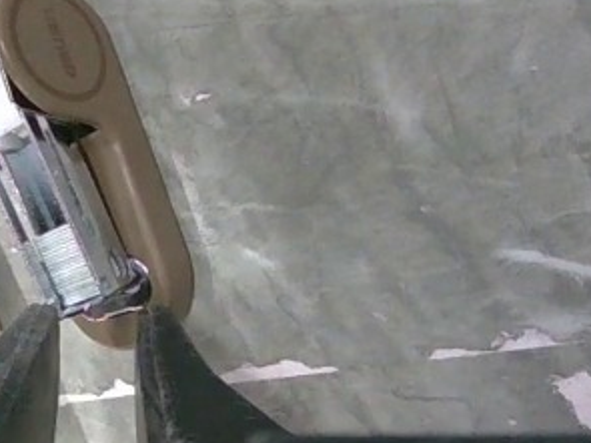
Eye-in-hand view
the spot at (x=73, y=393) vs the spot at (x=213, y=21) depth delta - 0.032m
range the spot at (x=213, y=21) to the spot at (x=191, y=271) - 0.043m
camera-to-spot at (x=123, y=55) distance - 0.154m
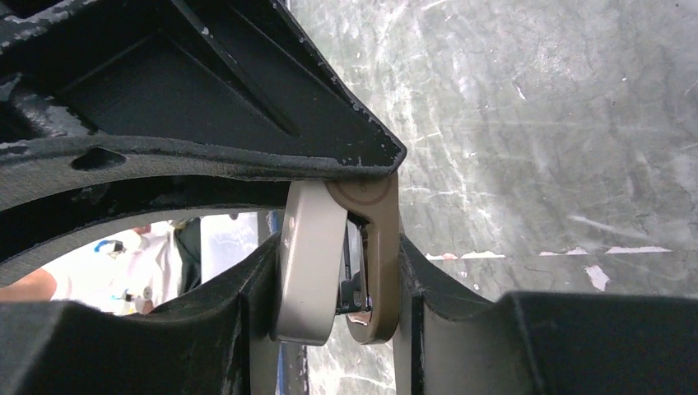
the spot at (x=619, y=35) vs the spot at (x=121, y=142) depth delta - 0.048m
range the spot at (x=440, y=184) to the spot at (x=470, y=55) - 0.066m
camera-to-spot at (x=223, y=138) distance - 0.092m
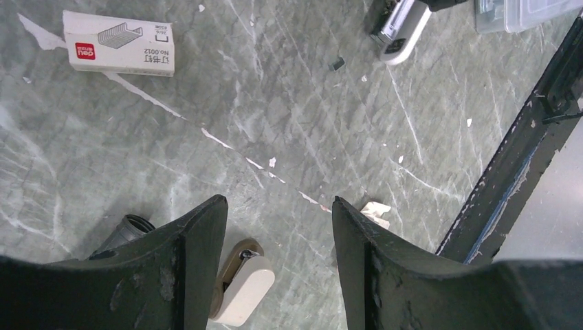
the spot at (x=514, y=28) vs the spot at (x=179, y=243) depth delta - 0.192m
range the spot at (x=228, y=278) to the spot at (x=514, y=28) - 0.347m
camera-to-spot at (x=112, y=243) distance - 0.188m
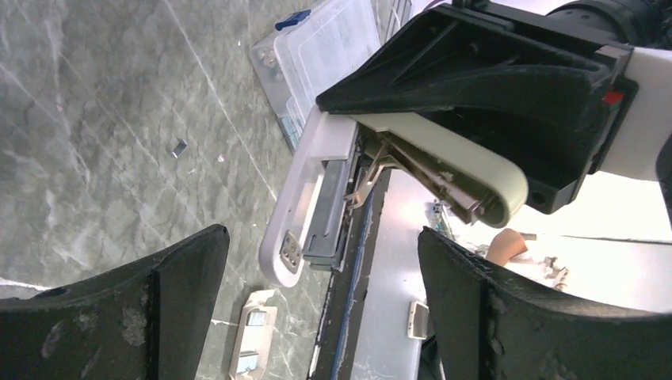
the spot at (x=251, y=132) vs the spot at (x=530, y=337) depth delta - 0.236m
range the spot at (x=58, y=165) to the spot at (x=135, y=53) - 0.081m
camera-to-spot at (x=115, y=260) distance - 0.199m
